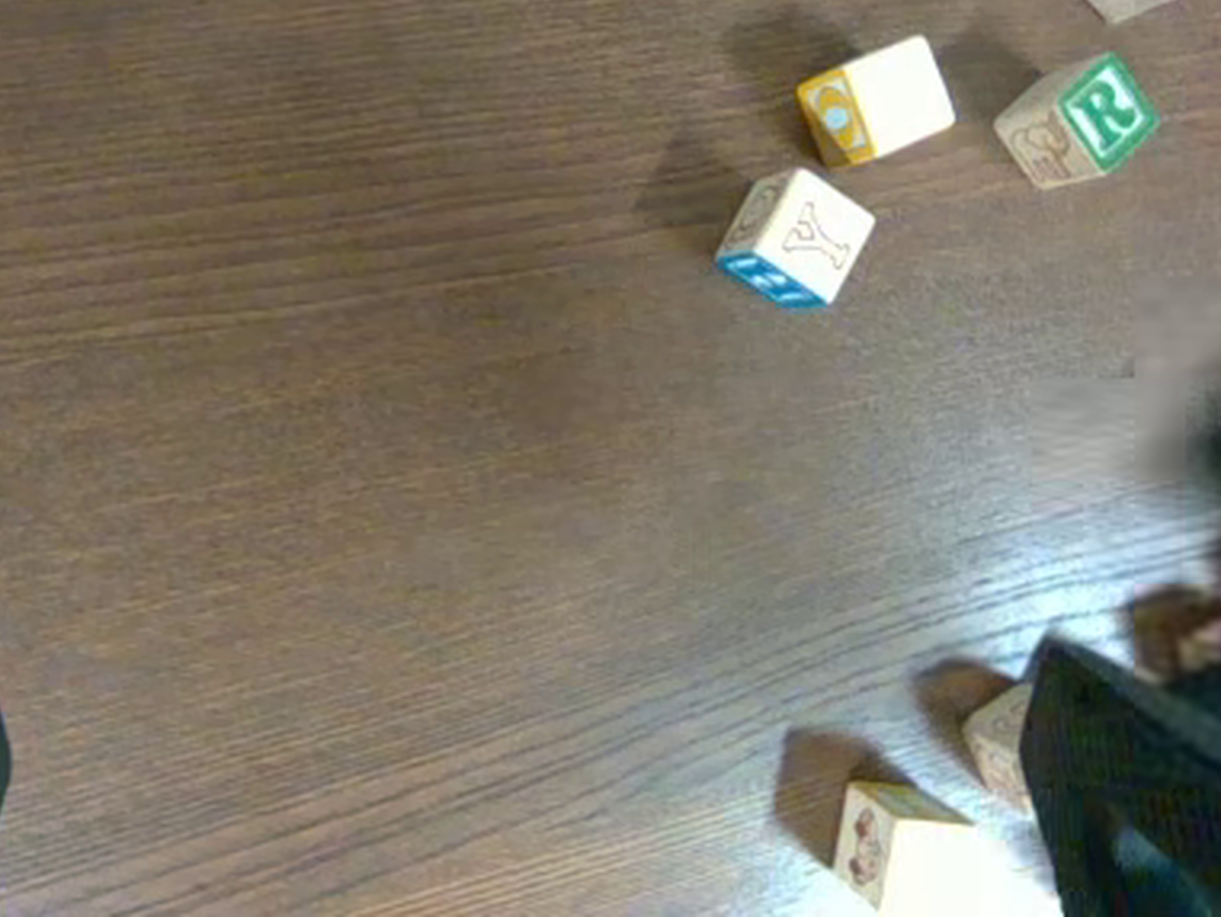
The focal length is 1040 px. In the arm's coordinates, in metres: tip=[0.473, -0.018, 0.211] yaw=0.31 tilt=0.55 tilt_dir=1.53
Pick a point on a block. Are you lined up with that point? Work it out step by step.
Block: pixel (879, 104)
Spot straight below the gripper: (362, 493)
Gap right in the image: about 0.152 m
Gap up in the image: about 0.119 m
Image right, in the arm's axes = (cos(yaw), sin(yaw)) = (cos(0.31), sin(0.31)) = (0.952, 0.305)
Image up, in the arm's axes = (-sin(yaw), cos(yaw)) = (-0.305, 0.952)
Move = gap right * image right + gap up * image up = 0.152 * (0.952, 0.305) + 0.119 * (-0.305, 0.952) = (0.108, 0.160) m
New position = tip + move = (0.473, -0.018) + (0.108, 0.160) = (0.581, 0.142) m
Distance to move = sqrt(0.108^2 + 0.160^2) = 0.193 m
Lined up (within 0.02 m)? 0.193 >= 0.02, so no
